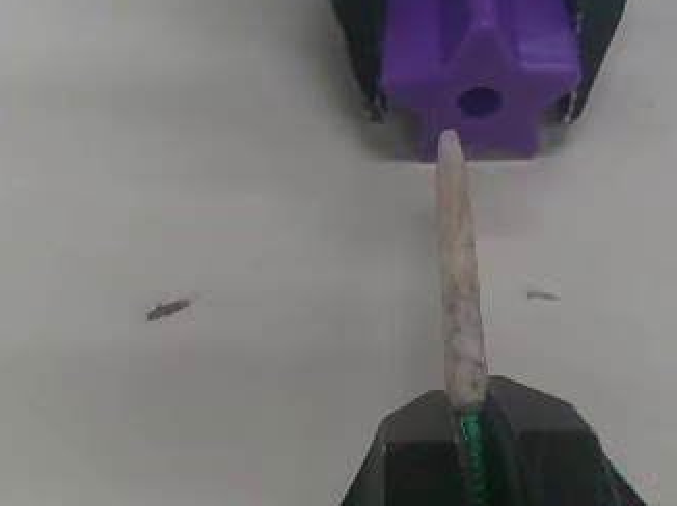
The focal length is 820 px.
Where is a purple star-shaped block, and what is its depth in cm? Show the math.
Location: (480, 54)
Edges: (385, 35), (572, 28)
Size in pixels = √((572 - 385)² + (35 - 28)²) = 187 px
Actual size ≈ 3.0 cm
Distance from the camera = focal length × actual size / size in pixels = 820 × 3.0 / 187 = 13.2 cm
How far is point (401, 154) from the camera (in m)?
0.151
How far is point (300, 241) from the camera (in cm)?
14.2
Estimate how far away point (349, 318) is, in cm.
13.4
